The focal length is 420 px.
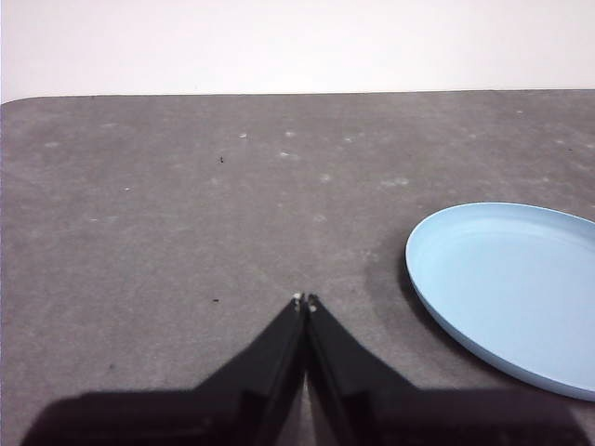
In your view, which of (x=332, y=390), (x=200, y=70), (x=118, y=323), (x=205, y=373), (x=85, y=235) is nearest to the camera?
(x=332, y=390)

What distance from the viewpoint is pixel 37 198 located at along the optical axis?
41.0cm

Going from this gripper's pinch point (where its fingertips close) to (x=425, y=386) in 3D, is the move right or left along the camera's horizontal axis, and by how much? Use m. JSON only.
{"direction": "right", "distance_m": 0.070}

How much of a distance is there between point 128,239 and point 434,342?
10.02 inches

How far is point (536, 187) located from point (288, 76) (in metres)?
0.434

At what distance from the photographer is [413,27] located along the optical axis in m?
0.705

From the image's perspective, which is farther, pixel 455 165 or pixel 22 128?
pixel 22 128

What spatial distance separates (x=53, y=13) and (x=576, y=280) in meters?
0.743

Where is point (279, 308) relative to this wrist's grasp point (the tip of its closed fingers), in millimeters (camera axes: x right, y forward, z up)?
(-17, 160, -32)

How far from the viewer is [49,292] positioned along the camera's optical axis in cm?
29.9

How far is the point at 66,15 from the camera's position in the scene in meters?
0.629

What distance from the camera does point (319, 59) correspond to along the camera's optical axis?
712mm

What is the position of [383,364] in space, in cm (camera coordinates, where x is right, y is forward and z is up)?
(1.6, 8.8, -2.9)

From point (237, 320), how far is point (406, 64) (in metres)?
0.610

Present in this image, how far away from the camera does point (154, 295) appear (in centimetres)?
30.0

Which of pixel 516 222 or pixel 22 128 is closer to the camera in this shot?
pixel 516 222

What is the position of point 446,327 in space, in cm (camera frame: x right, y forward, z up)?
(8.8, 26.4, -6.5)

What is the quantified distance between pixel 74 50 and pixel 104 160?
0.286m

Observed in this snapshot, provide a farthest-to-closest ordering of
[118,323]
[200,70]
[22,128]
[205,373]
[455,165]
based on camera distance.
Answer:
[200,70]
[22,128]
[455,165]
[118,323]
[205,373]

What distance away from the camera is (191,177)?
0.459 metres

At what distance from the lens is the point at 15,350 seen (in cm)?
25.5

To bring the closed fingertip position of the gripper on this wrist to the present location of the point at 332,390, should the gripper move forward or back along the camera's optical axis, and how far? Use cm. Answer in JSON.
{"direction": "back", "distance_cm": 5.2}

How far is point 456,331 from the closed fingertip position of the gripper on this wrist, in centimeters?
15.8

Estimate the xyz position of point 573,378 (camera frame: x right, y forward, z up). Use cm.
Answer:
(15.7, 24.7, -9.1)

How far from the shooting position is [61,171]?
461mm

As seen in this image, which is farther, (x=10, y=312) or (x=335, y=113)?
(x=335, y=113)

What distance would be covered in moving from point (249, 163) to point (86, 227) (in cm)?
19.4
